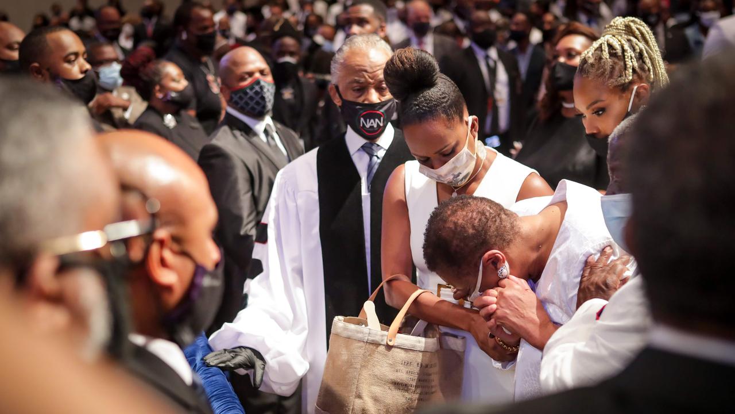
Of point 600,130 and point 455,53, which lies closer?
point 600,130

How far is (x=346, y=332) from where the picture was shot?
2344mm

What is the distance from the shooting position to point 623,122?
6.48 ft

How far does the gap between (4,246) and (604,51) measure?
91.2 inches

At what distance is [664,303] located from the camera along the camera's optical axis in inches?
35.2

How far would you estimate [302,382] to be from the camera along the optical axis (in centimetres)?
314

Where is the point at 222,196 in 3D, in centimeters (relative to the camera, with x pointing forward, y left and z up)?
(391, 80, 6)

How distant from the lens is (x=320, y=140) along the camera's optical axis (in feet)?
22.8

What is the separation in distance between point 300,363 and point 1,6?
1318 cm

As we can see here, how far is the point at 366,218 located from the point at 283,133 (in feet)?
5.18

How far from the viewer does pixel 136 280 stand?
1231mm

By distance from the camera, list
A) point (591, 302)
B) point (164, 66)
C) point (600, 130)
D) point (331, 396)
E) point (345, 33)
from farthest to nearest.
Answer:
point (345, 33) → point (164, 66) → point (600, 130) → point (331, 396) → point (591, 302)

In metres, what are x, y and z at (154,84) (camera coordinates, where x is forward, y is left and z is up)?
(5.09, 1.53, 0.88)

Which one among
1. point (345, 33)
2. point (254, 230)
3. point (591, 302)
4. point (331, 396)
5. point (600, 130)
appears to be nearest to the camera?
point (591, 302)

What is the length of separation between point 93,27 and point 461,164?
10886 mm

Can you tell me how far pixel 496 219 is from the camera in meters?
2.23

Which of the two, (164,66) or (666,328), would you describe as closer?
(666,328)

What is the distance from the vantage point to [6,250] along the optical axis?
980 millimetres

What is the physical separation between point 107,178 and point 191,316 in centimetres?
34

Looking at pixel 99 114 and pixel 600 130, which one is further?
pixel 99 114

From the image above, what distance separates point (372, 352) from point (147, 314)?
1.14 m

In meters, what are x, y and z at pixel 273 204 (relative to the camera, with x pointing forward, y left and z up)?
(3.28, 0.43, 0.01)

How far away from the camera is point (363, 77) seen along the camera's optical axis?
132 inches
